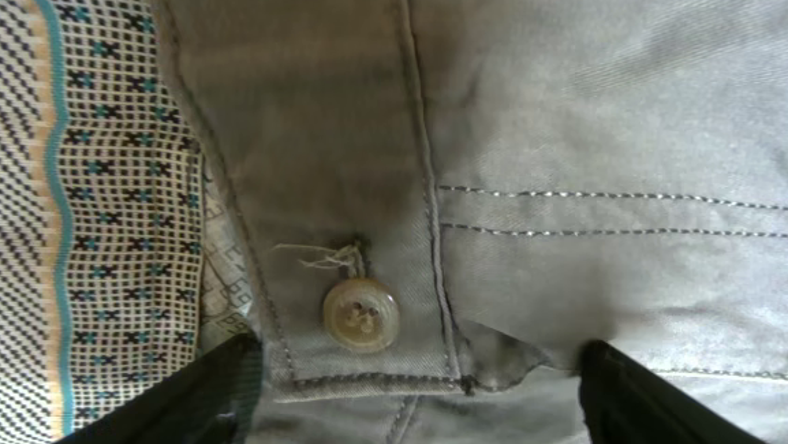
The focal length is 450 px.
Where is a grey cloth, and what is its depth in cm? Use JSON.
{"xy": [560, 120], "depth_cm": 8.8}
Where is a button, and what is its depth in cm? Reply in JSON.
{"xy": [362, 317], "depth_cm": 9.1}
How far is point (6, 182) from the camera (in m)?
0.080
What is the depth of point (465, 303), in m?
0.093
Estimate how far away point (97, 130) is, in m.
0.079
